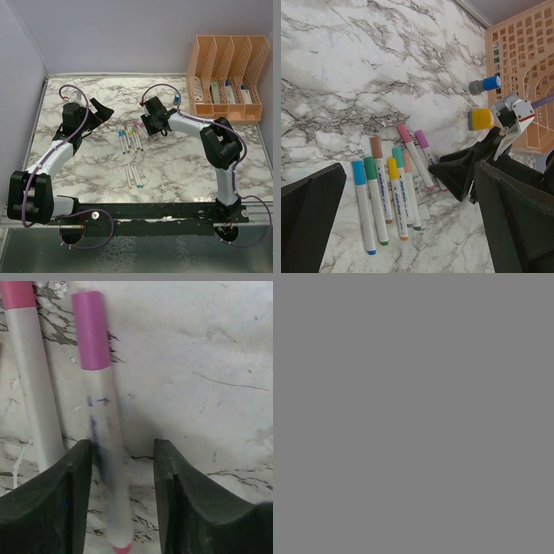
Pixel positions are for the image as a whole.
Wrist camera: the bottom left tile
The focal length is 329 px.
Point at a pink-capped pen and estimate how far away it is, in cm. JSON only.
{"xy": [28, 353], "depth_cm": 13.1}
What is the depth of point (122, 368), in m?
0.14
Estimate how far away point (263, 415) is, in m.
0.15
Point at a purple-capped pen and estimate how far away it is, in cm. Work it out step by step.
Pixel: (106, 453)
Edge pixels: (90, 424), (118, 421)
Size in pixels = √((118 - 90)² + (424 - 421)²) = 28 px
True size ≈ 1.3 cm
Depth = focal length · true size / size in pixels = 329 · 1.3 / 28 = 15.3 cm
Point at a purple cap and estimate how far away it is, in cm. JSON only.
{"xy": [91, 328], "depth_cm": 12.9}
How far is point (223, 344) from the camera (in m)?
0.14
